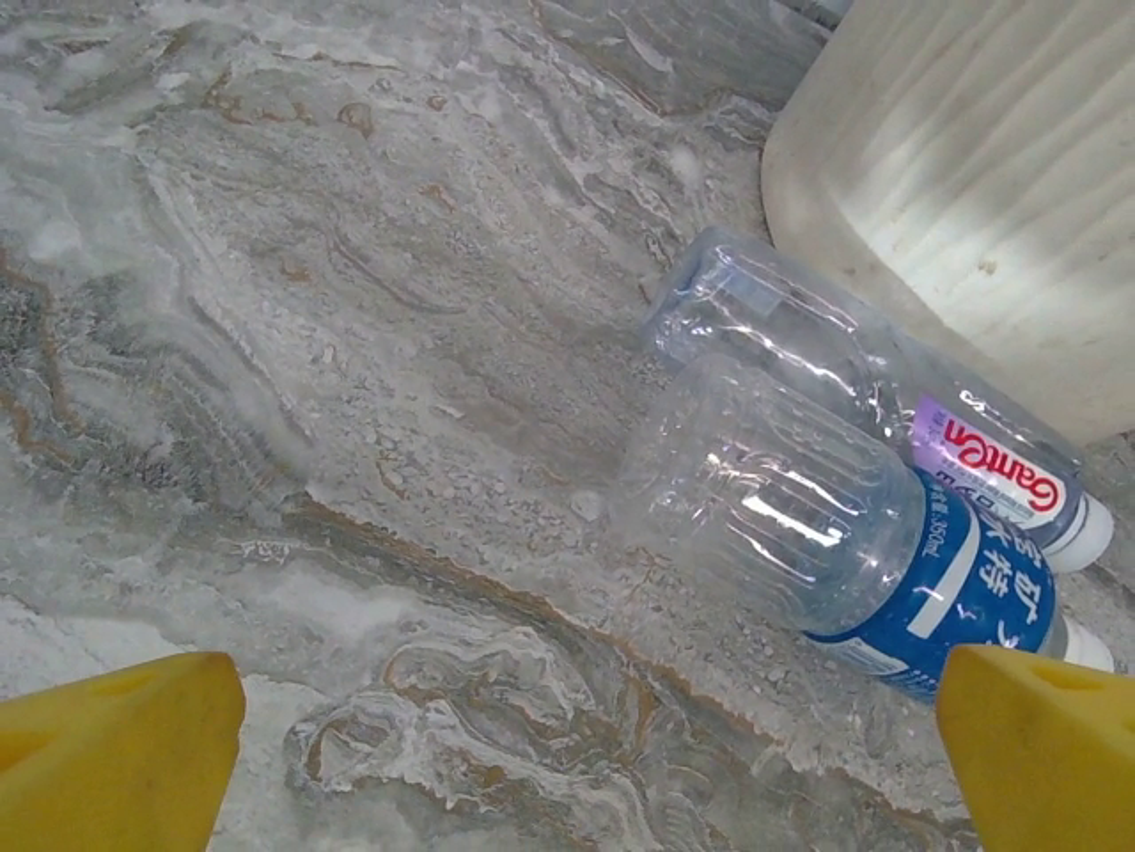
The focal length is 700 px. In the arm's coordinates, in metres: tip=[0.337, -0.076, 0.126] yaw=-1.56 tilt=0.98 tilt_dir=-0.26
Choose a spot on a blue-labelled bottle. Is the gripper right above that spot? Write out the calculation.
Blue-labelled bottle: pixel (782, 506)
Going straight down, the gripper lands at: (433, 737)
Gap right in the image ≈ 0.078 m
Gap up in the image ≈ 0.054 m
Image right, in the arm's axes = (cos(yaw), sin(yaw)) = (cos(-1.56), sin(-1.56)) = (0.011, -1.000)
Image up, in the arm's axes = (-sin(yaw), cos(yaw)) = (1.000, 0.011)
Move = gap right * image right + gap up * image up = 0.078 * (0.011, -1.000) + 0.054 * (1.000, 0.011) = (0.055, -0.077) m
New position = tip + move = (0.337, -0.076) + (0.055, -0.077) = (0.392, -0.153) m
Distance to move = sqrt(0.055^2 + (-0.077)^2) = 0.095 m
Lined up (within 0.02 m)? 0.095 >= 0.02, so no
